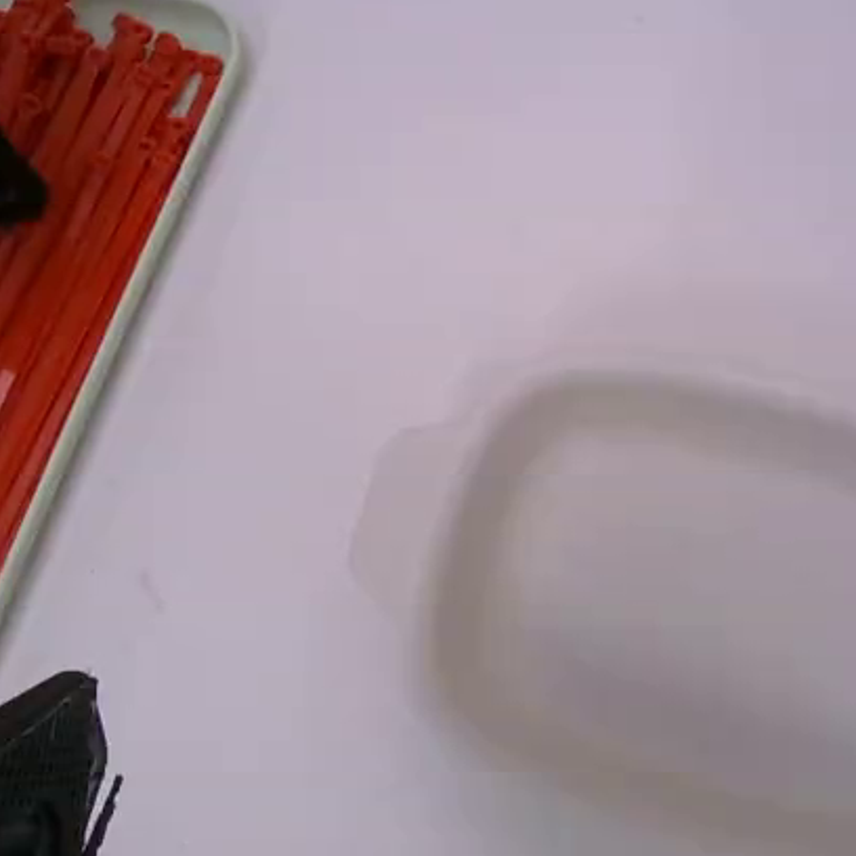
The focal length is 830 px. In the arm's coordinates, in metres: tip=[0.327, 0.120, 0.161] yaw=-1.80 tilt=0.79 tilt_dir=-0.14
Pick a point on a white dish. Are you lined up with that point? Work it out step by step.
White dish: pixel (743, 573)
Going straight down, the gripper lands at: (553, 701)
Offset right in the image ≈ 0.067 m
Offset up in the image ≈ 0.041 m
Image right, in the arm's axes = (cos(yaw), sin(yaw)) = (cos(-1.80), sin(-1.80)) = (-0.227, -0.974)
Image up, in the arm's axes = (-sin(yaw), cos(yaw)) = (0.974, -0.227)
Move = offset right × image right + offset up × image up = 0.067 × (-0.227, -0.974) + 0.041 × (0.974, -0.227) = (0.025, -0.075) m
Target = tip + move = (0.327, 0.120) + (0.025, -0.075) = (0.352, 0.045) m
Distance to move = √(0.025² + (-0.075)²) = 0.079 m
Lined up (within 0.02 m)? 0.079 ≥ 0.02, so no
